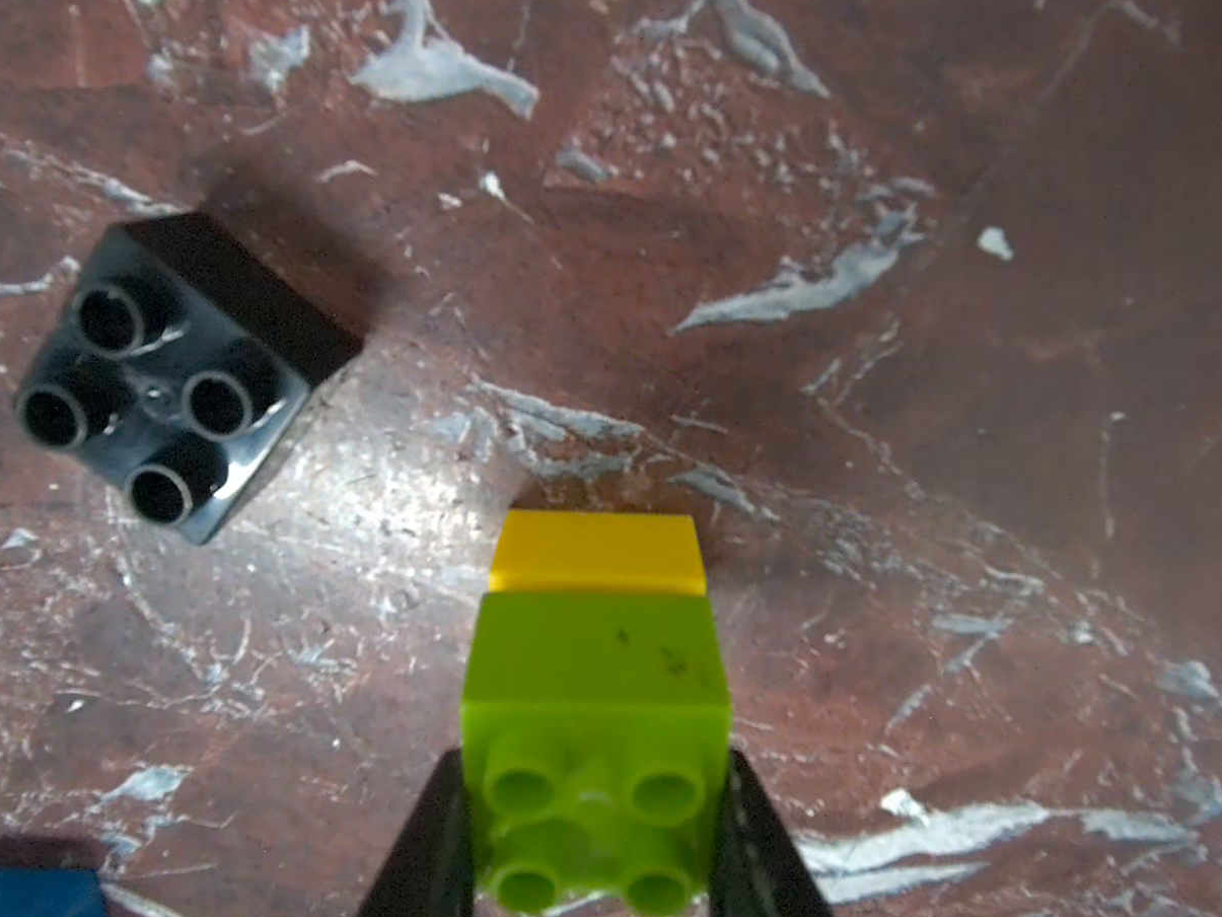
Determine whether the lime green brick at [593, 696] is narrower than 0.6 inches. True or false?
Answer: False.
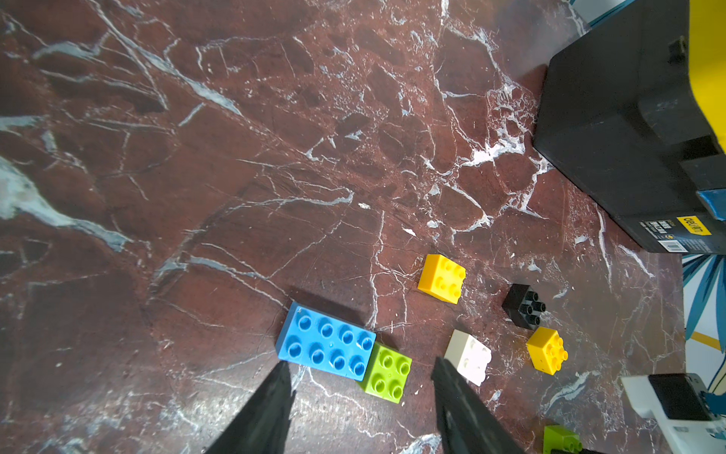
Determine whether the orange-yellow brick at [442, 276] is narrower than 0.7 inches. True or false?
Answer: False.
